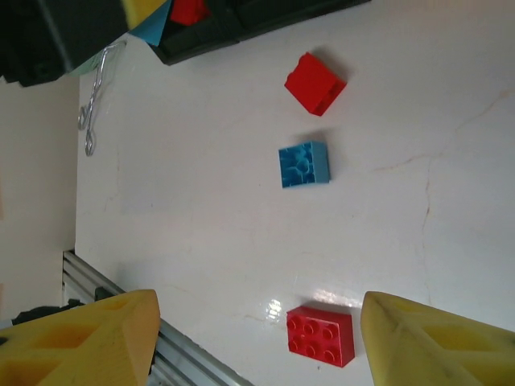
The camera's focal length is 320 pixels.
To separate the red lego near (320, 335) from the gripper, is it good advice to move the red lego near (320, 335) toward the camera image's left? No
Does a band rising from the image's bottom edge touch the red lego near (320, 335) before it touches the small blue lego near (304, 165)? Yes
